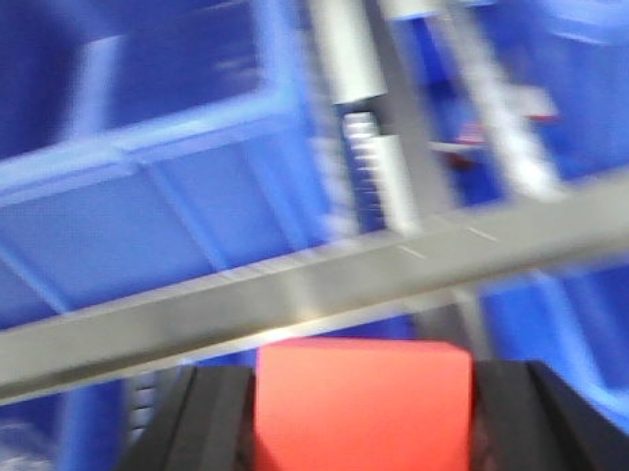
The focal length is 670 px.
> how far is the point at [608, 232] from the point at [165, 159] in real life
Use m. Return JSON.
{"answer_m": 0.362}
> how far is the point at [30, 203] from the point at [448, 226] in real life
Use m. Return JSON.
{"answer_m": 0.312}
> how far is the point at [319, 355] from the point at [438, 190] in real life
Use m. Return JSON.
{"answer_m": 0.475}
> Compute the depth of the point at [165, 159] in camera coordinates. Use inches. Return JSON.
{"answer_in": 18.3}
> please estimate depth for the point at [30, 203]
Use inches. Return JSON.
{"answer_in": 19.1}
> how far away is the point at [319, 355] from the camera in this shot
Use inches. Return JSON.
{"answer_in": 4.1}
